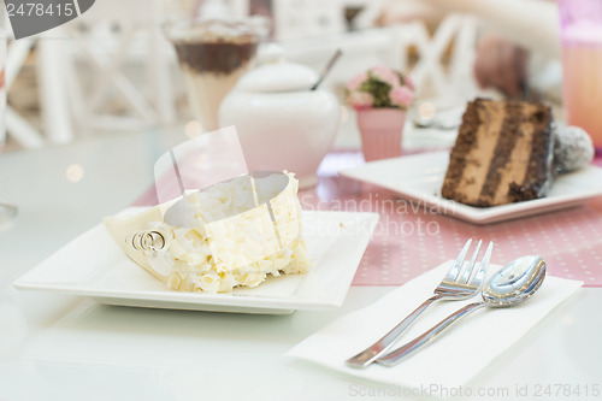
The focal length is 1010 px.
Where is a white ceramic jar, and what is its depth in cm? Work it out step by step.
Position in the image: (282, 117)
Endpoints: (259, 55), (316, 182)
Apparent size = sqrt((316 - 259)^2 + (182 - 55)^2) = 139 px
Real size: about 11.4 cm
Distance from the camera = focal length * real size / apparent size = 1010 * 11.4 / 139 = 82.8 cm
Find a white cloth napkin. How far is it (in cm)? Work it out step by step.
Position in the image: (450, 343)
Endpoints: (289, 355), (580, 285)
Apparent size = sqrt((580 - 289)^2 + (355 - 285)^2) = 299 px
Real size: about 15.6 cm
Distance from the camera = focal length * real size / apparent size = 1010 * 15.6 / 299 = 52.7 cm
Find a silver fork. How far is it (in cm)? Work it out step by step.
Position in the image: (442, 292)
Endpoints: (352, 366), (493, 248)
Apparent size = sqrt((493 - 352)^2 + (366 - 248)^2) = 184 px
Real size: about 10.5 cm
Distance from the camera = focal length * real size / apparent size = 1010 * 10.5 / 184 = 57.6 cm
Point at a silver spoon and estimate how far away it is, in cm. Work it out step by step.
Position in the image: (493, 296)
Endpoints: (382, 364), (544, 263)
Apparent size = sqrt((544 - 382)^2 + (364 - 263)^2) = 191 px
Real size: about 10.8 cm
Distance from the camera = focal length * real size / apparent size = 1010 * 10.8 / 191 = 57.1 cm
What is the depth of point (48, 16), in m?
0.672
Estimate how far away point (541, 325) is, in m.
0.552
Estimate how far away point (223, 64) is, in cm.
96.7
